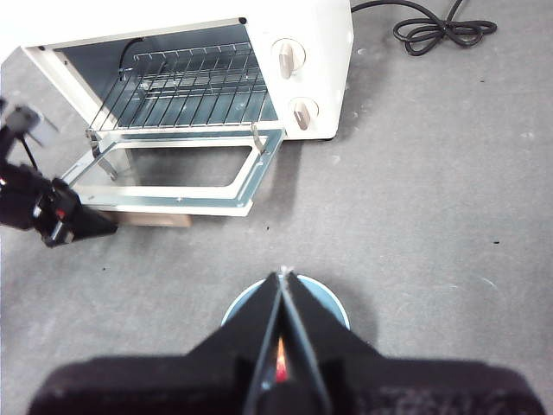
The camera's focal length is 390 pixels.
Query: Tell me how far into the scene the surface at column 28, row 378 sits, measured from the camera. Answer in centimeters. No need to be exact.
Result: about 44 centimeters
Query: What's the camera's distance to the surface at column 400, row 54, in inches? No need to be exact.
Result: about 23 inches
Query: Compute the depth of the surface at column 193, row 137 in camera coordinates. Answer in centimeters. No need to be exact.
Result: about 54 centimeters
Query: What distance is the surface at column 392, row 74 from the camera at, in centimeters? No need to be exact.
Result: about 57 centimeters
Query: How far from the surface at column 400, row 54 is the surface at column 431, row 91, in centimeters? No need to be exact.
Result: about 10 centimeters
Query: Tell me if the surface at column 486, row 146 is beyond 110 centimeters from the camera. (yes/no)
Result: no
